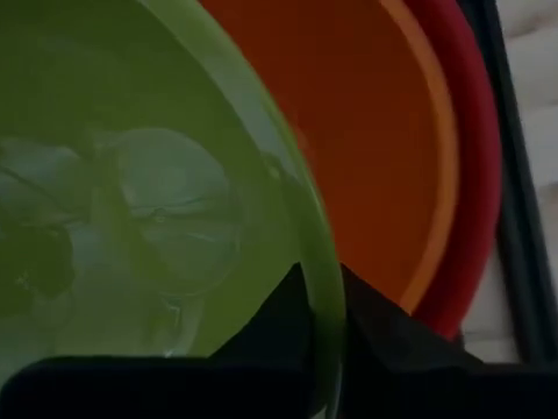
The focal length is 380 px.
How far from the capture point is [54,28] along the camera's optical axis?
11.2 centimetres

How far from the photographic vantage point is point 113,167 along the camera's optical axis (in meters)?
0.127

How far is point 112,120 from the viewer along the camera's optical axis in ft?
0.404

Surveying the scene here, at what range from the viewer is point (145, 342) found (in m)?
0.133

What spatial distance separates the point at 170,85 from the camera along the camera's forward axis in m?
0.113

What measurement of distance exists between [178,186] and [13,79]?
63 mm

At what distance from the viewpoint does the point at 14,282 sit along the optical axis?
0.443ft

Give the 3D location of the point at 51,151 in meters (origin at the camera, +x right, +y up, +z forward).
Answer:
(-0.078, 0.020, 0.128)

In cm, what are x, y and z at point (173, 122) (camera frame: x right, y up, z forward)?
(-3.3, 2.7, 11.8)

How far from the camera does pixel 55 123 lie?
125 mm

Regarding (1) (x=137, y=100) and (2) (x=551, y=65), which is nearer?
(1) (x=137, y=100)

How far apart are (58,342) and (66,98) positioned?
8.6 cm

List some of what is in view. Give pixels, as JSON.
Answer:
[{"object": "orange bowl", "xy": [373, 151]}]

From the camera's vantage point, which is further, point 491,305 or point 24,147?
point 491,305

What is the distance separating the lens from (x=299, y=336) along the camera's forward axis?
0.063m

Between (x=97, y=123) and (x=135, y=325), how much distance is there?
70 millimetres

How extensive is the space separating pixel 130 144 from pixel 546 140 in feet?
0.796

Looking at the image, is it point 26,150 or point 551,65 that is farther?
point 551,65
